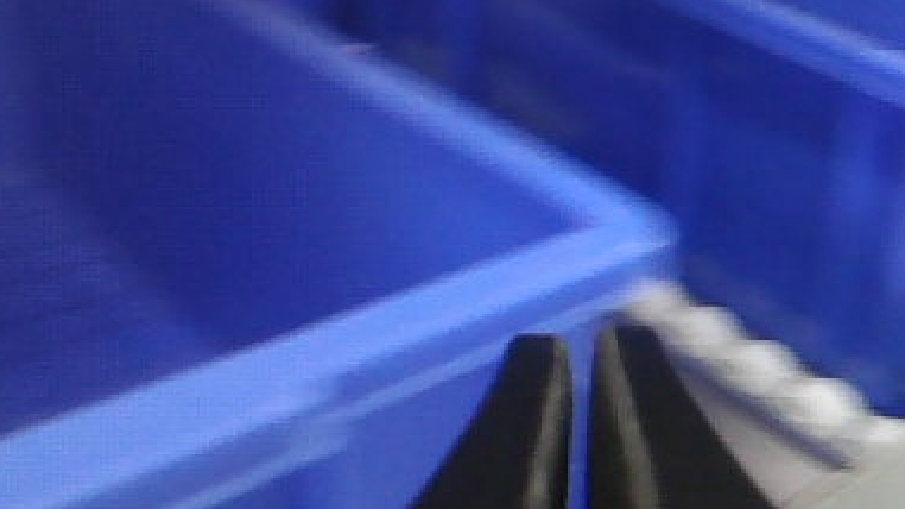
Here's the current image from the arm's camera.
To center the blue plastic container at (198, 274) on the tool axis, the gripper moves 0.16 m left and 0.18 m down.
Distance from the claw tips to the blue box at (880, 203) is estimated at 0.40 m.
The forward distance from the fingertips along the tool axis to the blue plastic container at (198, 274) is 0.35 m.
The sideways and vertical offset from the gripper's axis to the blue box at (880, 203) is 0.13 m right and 0.15 m down.
